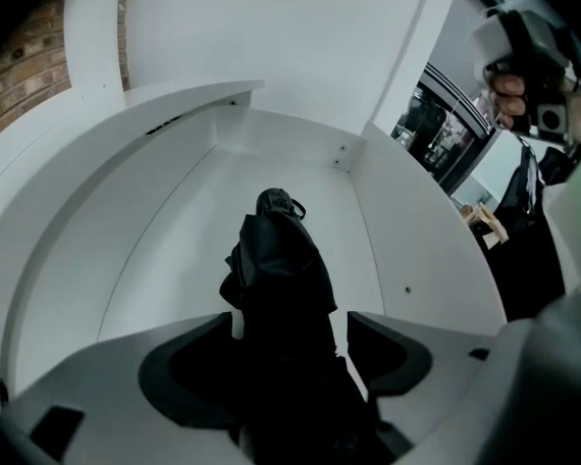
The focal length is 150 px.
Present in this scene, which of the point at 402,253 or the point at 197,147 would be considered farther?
the point at 197,147

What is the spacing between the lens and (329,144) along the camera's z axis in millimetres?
268

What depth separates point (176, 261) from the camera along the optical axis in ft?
0.454

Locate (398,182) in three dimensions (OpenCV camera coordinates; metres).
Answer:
(0.133, -0.064, 0.163)

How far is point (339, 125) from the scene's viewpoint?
0.496 m

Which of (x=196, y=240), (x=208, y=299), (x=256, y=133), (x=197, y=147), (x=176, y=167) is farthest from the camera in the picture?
(x=256, y=133)

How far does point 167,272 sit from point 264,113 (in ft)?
0.937

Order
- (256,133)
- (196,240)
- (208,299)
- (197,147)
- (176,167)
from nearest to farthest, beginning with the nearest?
1. (208,299)
2. (196,240)
3. (176,167)
4. (197,147)
5. (256,133)

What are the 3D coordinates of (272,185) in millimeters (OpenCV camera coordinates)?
(-28, -74, 232)

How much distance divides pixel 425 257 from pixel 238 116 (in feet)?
1.138

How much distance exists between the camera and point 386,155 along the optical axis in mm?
189

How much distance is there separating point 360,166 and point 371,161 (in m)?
0.034

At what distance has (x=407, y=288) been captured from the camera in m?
0.123

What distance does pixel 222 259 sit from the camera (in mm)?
150

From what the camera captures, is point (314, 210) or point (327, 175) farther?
point (327, 175)

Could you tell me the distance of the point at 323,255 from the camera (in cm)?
17.5

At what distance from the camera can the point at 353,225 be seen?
213mm

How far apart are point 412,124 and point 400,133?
892 mm

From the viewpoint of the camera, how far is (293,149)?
28.1 cm

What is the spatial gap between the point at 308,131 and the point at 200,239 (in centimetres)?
25.5

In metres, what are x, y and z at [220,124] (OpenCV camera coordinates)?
(-0.135, -0.209, 0.250)

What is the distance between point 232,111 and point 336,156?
21.5 cm

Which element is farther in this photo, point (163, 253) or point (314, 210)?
point (314, 210)
